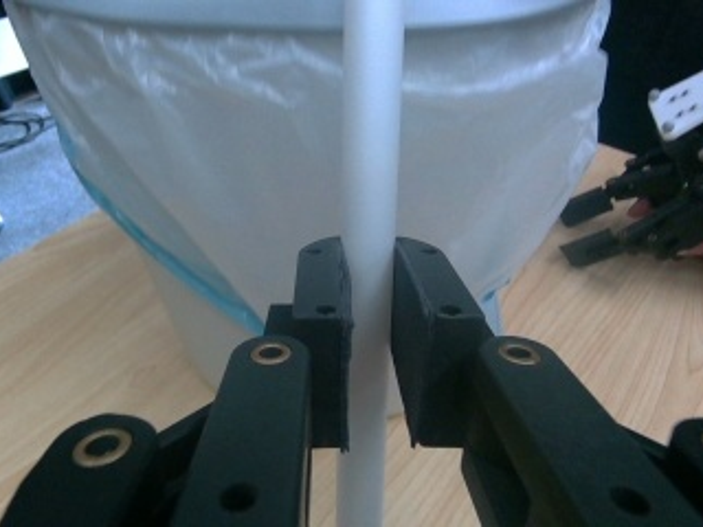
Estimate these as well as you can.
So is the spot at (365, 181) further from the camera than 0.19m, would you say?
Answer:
No.
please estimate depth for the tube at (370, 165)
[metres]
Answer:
About 0.10m.
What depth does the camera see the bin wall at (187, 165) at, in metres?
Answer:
About 0.14m.
